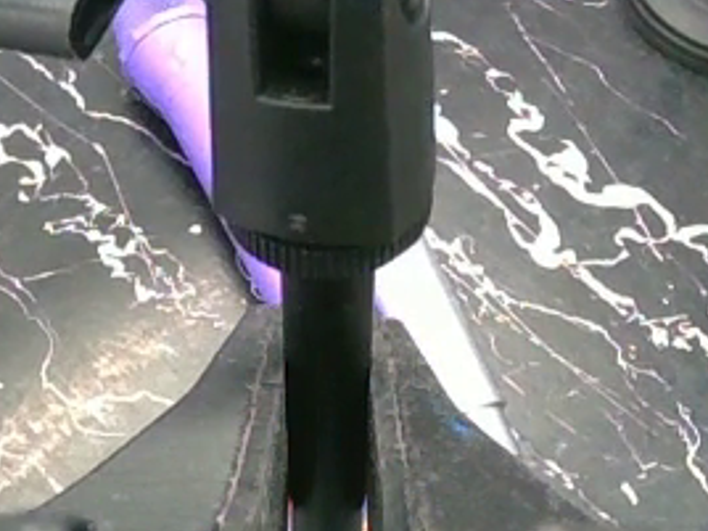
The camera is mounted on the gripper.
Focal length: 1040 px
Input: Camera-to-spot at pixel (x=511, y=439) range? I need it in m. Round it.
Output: Its depth is about 0.38 metres.
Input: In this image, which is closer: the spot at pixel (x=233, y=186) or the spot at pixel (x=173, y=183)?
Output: It's the spot at pixel (x=233, y=186).
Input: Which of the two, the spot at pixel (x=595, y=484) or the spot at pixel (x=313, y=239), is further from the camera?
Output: Looks like the spot at pixel (x=595, y=484).
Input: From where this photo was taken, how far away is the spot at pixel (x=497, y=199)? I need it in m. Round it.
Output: I'd say 0.46 metres.
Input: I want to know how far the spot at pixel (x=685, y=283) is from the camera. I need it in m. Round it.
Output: Around 0.44 metres.
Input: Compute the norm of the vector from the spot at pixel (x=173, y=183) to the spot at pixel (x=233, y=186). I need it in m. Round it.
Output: Estimated: 0.36 metres.
